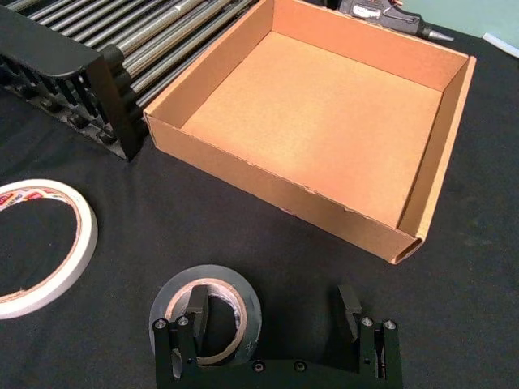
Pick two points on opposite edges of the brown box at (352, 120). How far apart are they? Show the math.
Physical size ≈ 20.1 cm
Edges: (207, 49), (446, 167)
Size in the image = √((446 − 207)² + (167 − 49)²) = 267 px
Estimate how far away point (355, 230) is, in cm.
20.4
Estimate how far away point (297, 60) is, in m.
0.320
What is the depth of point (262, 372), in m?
0.118
